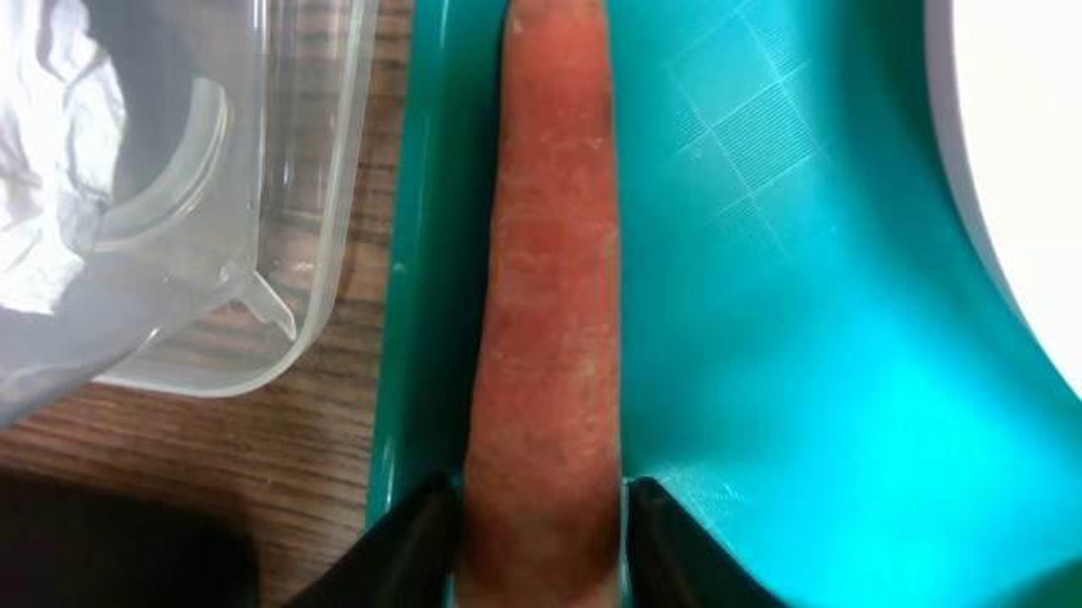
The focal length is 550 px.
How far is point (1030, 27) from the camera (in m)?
0.064
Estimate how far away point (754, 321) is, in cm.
9.6
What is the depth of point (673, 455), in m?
0.104
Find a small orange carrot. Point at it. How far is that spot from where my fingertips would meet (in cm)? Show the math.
Where the fingertips would meet: pixel (537, 499), depth ≈ 9.5 cm
Small orange carrot: pixel (541, 289), depth ≈ 7.9 cm
Forward = object depth − fingertip depth = 7.9 − 9.5 = -1.6 cm
Right of the fingertips ≈ 0.1 cm
Down from the fingertips ≈ -3.6 cm
Total distance = √(forward² + right² + down²) = √((-1.6)² + 0.1² + (-3.6)²) = 3.9 cm
